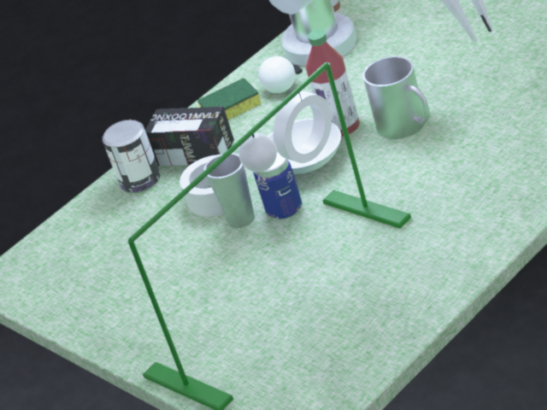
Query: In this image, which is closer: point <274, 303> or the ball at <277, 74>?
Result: point <274, 303>
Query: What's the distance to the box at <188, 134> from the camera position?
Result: approx. 9.1 ft
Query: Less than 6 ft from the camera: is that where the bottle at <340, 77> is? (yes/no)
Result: no
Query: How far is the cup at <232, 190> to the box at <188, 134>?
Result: approx. 0.7 ft
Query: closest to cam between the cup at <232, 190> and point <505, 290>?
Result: the cup at <232, 190>
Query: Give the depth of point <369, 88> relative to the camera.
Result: approx. 8.8 ft
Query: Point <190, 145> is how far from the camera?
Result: approx. 9.2 ft
